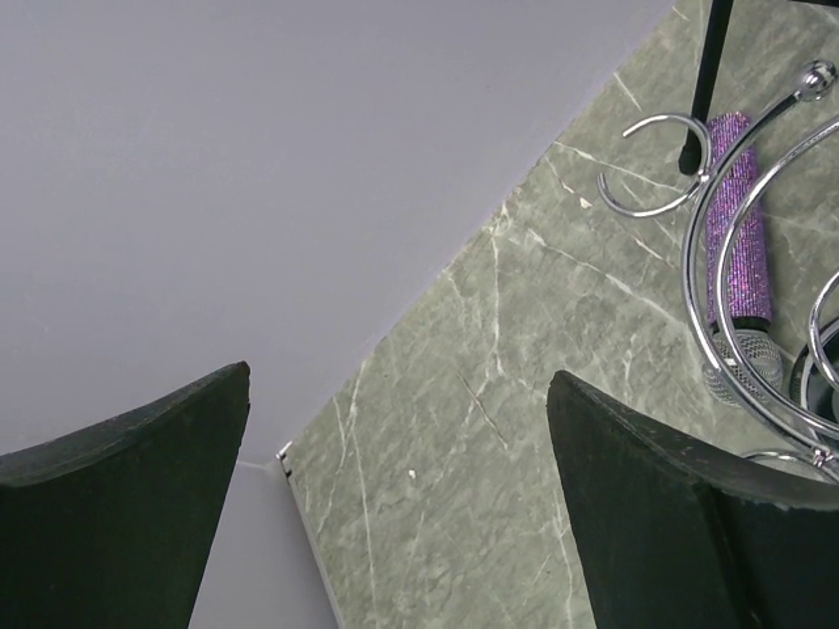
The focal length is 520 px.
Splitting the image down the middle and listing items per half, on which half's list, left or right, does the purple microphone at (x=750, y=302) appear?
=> right
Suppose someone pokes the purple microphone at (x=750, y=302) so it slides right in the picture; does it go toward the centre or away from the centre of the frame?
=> away from the centre
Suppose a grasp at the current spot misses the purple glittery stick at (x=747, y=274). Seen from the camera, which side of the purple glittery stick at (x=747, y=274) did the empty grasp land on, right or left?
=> left
